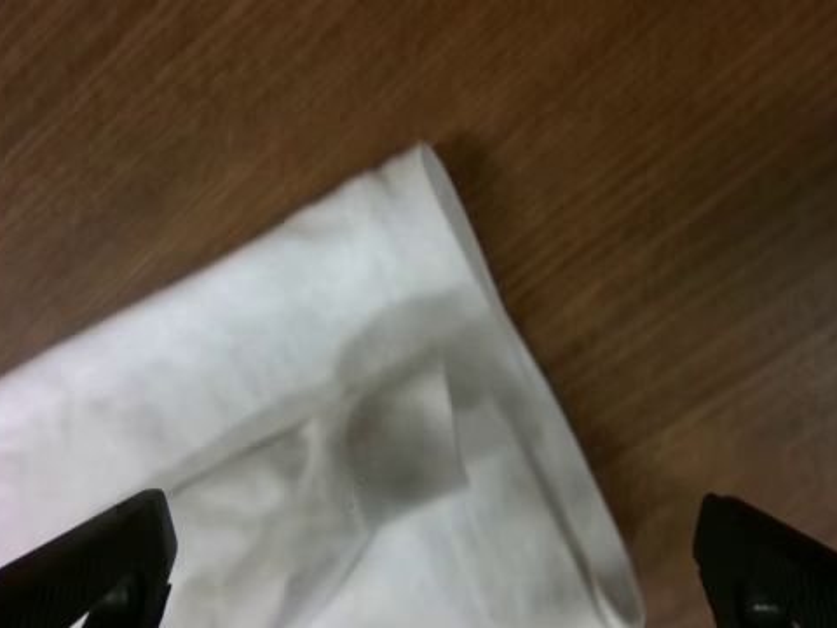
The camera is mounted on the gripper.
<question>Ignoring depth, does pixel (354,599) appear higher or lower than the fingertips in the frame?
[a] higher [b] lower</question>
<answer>b</answer>
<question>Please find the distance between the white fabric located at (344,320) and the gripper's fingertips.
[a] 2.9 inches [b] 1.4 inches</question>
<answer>a</answer>
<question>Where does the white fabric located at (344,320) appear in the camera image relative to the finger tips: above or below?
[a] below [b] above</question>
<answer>b</answer>
